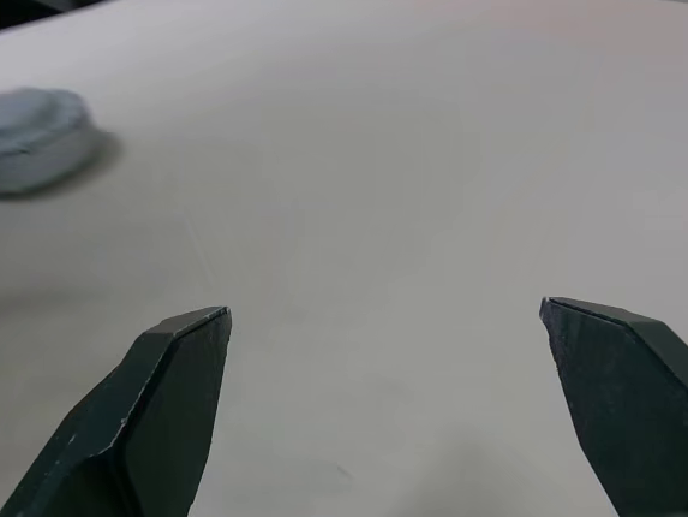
What's the camera depth reading for the lid at column 21, row 138? In cm, please. Format: JSON
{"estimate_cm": 28.2}
What's the camera depth reading for point column 630, row 482? In cm, please. Format: JSON
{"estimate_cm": 7.3}
What's the camera depth reading for point column 35, row 118? In cm, please. Format: JSON
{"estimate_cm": 29.2}
What's the camera depth reading for point column 180, row 397? In cm, please. Format: JSON
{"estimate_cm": 7.3}
